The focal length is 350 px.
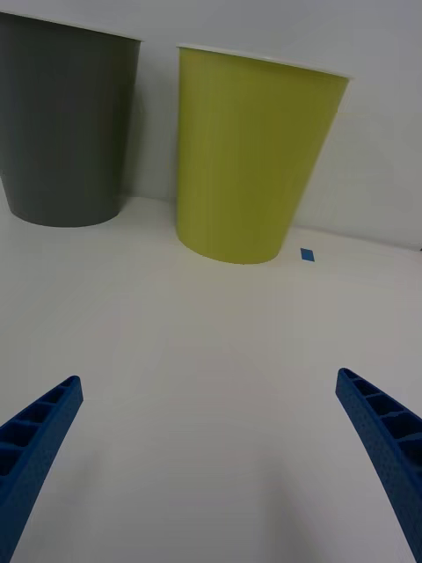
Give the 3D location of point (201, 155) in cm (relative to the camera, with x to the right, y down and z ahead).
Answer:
(-0.9, -14.6, 39.5)

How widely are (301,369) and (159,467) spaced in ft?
0.50

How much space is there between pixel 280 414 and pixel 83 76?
0.39 metres

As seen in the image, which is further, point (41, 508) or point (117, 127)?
point (117, 127)

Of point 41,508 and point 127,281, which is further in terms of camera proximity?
point 127,281

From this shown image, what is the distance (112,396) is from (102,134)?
0.32 meters

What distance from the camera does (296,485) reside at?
0.728 ft

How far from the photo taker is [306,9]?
1.460 ft

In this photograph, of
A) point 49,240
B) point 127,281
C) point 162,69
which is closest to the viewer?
point 127,281

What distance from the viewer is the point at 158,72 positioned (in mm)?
502

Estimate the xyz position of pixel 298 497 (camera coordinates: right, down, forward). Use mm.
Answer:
(56, 136, 216)

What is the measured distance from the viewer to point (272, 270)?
46.0 cm

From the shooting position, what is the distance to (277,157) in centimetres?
38.0

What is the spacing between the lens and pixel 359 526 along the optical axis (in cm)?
20.7

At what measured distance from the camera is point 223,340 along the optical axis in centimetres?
32.8

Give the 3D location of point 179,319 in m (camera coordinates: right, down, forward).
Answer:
(-0.030, 0.037, 0.344)

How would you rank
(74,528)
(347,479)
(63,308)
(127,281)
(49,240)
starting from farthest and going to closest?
(49,240) > (127,281) > (63,308) > (347,479) > (74,528)

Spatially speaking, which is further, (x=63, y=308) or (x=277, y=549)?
(x=63, y=308)

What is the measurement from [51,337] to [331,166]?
1.582ft

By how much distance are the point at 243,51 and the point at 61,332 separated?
1.458 ft

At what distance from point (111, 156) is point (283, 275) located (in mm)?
276

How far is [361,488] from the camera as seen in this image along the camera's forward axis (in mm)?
227

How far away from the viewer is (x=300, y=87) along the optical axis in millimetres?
336
